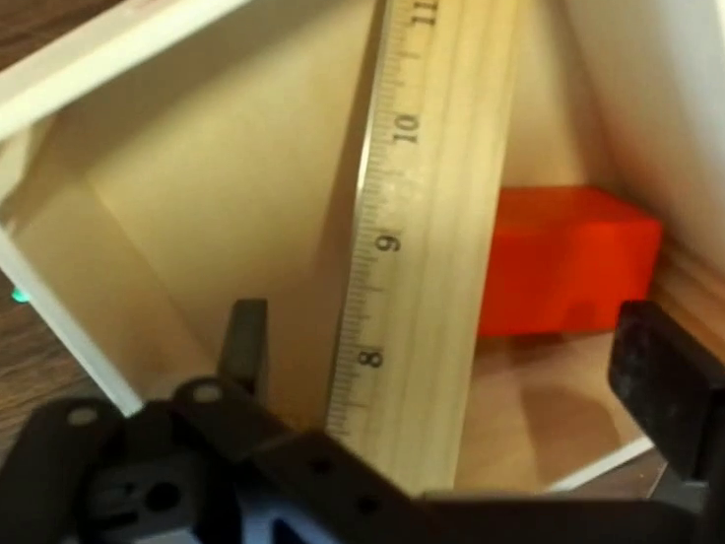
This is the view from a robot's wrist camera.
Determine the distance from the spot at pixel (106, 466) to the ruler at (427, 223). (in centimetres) approx 8.5 centimetres
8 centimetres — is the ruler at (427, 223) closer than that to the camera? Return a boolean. False
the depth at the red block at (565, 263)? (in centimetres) Depth: 17.9 centimetres.
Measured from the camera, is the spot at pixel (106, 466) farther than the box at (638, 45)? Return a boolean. False
